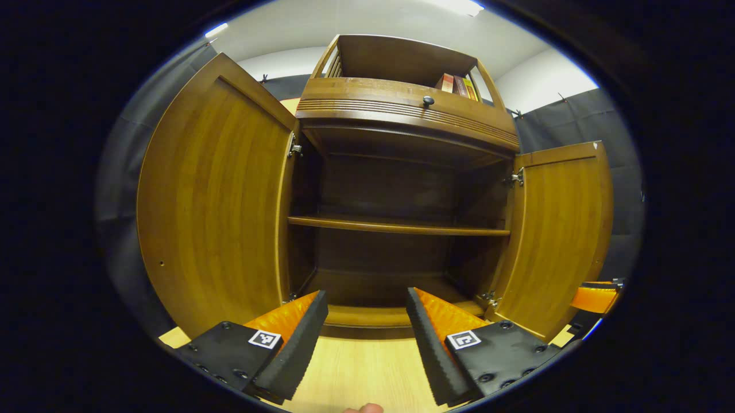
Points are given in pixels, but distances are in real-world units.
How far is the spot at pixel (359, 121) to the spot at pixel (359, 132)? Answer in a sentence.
In the real scene, the spot at pixel (359, 121) and the spot at pixel (359, 132) are separated by 1.5 inches, point to point.
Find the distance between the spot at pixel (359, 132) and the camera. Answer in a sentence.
The estimated depth of the spot at pixel (359, 132) from the camera is 14.5 inches.
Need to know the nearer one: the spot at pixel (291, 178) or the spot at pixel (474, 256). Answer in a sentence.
Of the spot at pixel (291, 178) and the spot at pixel (474, 256), the camera is closer to the spot at pixel (291, 178).
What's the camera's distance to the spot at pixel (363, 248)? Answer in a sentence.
The camera is separated from the spot at pixel (363, 248) by 27.0 inches.
